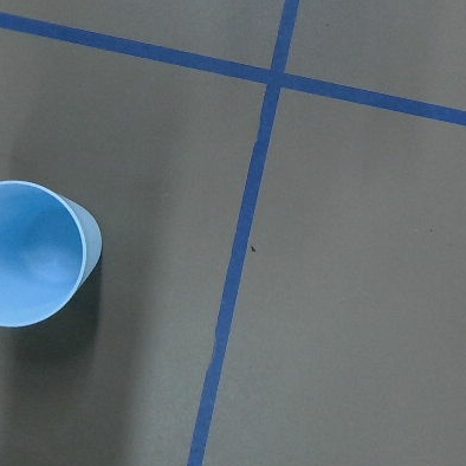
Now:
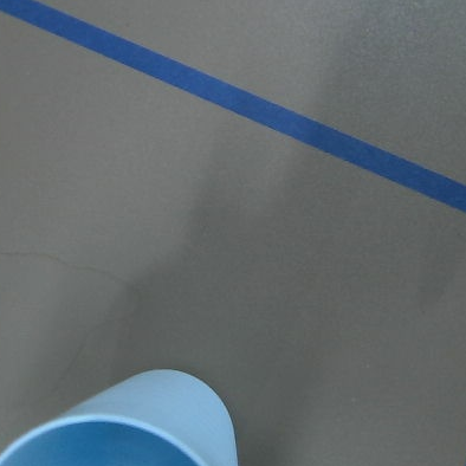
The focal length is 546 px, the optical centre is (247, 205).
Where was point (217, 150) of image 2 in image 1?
[52, 64]
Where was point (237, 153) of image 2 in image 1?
[65, 63]
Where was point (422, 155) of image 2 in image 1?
[175, 43]
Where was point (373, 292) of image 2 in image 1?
[164, 129]
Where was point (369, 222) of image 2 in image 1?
[153, 89]
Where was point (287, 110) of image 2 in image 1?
[90, 31]
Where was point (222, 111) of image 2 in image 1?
[51, 40]
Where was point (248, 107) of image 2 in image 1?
[66, 34]
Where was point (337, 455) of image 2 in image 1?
[165, 229]
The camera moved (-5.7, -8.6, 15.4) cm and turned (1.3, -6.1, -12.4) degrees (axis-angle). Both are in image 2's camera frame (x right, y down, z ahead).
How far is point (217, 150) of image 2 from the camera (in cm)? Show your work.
In image 1: (52, 64)
Lens distortion: small
Without the rotation = (52, 64) rotated by (-1.3, 6.1, 12.4) degrees = (148, 50)
Parallax in y = 50 - 150 = -100 px
Pixels from centre = 50 - 205 = -155 px
Depth = (focal length * move down - pixels from centre * move ahead) / parallax = (546 * (-8.6) - (-155) * 15.4) / (-100) = (-4695.6 - (-2387)) / (-100) = -2308.6 / (-100) = 23.1 cm
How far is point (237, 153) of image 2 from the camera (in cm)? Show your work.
In image 1: (65, 63)
Lens distortion: small
Without the rotation = (65, 63) rotated by (-1.3, 6.1, 12.4) degrees = (160, 51)
Parallax in y = 51 - 153 = -102 px
Pixels from centre = 51 - 205 = -154 px
Depth = (focal length * move down - pixels from centre * move ahead) / parallax = (546 * (-8.6) - (-154) * 15.4) / (-102) = (-4695.6 - (-2371.6)) / (-102) = -2324 / (-102) = 22.8 cm
